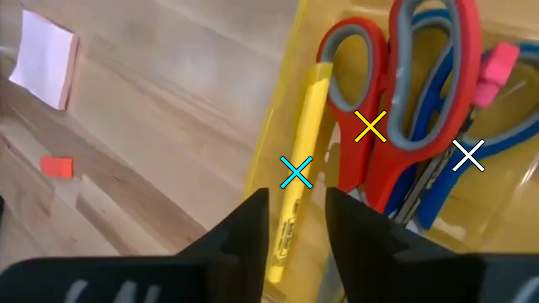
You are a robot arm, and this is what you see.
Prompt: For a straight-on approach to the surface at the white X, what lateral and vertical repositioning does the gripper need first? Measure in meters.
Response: 0.076 metres to the right, 0.011 metres up

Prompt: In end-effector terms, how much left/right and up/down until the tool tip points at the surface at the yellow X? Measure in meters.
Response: 0.034 metres to the right, 0.021 metres up

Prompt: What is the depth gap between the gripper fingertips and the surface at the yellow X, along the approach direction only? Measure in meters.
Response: roughly 0.028 metres

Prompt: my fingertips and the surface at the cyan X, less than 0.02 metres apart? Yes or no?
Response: no

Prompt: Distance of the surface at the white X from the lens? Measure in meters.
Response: roughly 0.121 metres

